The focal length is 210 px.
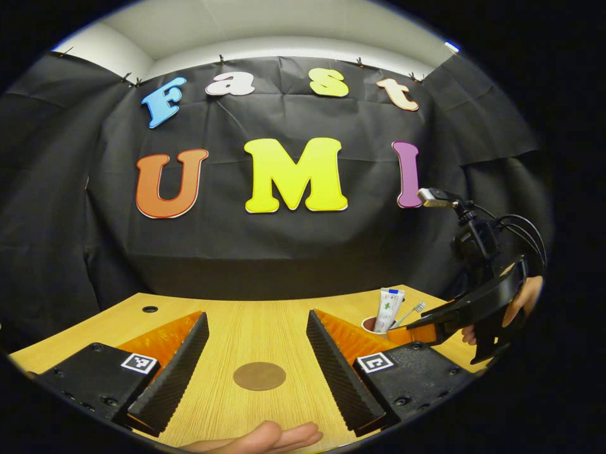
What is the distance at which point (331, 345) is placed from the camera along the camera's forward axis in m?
0.09

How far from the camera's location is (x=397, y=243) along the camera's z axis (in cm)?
75.7

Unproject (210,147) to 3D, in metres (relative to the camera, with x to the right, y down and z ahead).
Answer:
(-0.314, -0.329, 0.611)

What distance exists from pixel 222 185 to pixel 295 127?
0.37m

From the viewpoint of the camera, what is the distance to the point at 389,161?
2.379 ft

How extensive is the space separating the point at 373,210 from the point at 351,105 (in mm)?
536

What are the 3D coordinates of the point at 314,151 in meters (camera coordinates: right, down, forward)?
(0.050, -0.307, 0.677)

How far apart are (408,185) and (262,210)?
594 mm

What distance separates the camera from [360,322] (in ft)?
1.64

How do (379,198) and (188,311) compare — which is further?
(379,198)

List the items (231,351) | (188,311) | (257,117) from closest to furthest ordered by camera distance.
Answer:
(231,351) < (188,311) < (257,117)

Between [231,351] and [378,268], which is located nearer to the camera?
[231,351]

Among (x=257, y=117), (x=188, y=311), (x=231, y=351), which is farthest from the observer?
(x=257, y=117)

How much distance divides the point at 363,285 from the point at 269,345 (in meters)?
0.49

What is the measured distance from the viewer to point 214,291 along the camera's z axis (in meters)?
0.60

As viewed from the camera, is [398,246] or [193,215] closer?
[193,215]

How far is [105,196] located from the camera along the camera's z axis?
427 mm

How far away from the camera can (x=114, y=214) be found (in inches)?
17.89

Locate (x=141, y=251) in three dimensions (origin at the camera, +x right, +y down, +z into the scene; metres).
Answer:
(-0.530, 0.092, 0.509)

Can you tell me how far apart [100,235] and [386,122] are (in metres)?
1.26

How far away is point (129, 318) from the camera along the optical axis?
0.34 m

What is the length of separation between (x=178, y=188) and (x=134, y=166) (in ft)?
0.75

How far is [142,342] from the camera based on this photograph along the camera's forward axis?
0.07 m
